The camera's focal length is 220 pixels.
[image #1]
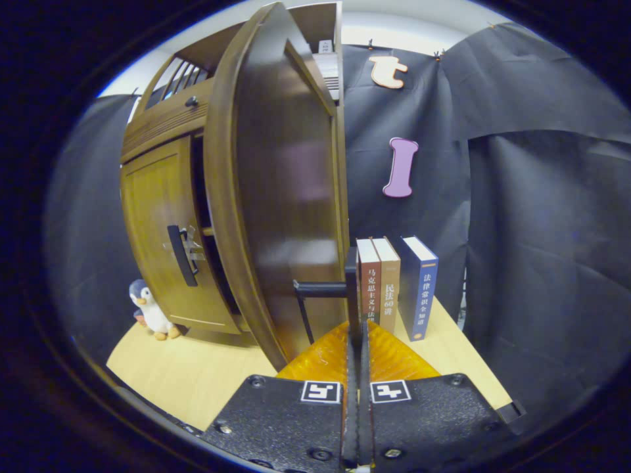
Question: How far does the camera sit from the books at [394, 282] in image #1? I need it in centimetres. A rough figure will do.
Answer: 42 centimetres

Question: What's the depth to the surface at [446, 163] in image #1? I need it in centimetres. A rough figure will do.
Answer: 78 centimetres

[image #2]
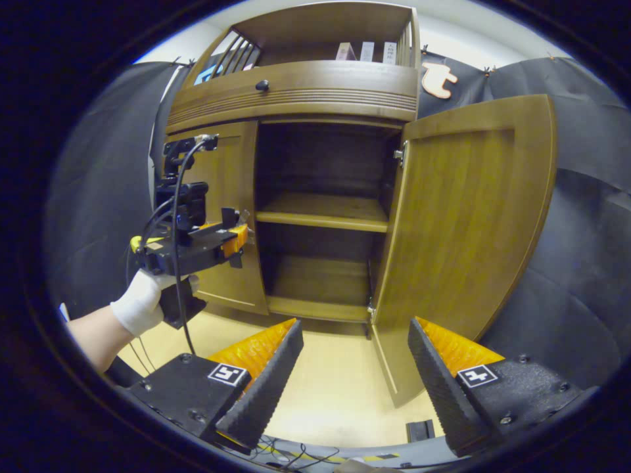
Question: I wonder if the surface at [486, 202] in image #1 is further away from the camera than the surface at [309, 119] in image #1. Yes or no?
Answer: Yes

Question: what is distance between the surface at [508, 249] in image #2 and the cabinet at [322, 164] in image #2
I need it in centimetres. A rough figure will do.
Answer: 66 centimetres

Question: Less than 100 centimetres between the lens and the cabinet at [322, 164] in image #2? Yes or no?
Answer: Yes

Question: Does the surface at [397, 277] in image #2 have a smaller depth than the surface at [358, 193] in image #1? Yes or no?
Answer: Yes

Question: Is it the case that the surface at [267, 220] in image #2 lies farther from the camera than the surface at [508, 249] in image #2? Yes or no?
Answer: Yes

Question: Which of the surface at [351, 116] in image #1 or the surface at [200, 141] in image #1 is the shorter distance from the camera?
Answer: The surface at [200, 141] in image #1

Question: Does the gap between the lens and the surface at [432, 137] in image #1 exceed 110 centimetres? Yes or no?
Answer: No

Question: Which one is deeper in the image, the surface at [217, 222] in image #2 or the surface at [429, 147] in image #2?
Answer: The surface at [217, 222] in image #2

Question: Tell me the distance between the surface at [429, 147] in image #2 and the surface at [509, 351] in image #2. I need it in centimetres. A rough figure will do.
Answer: 89 centimetres

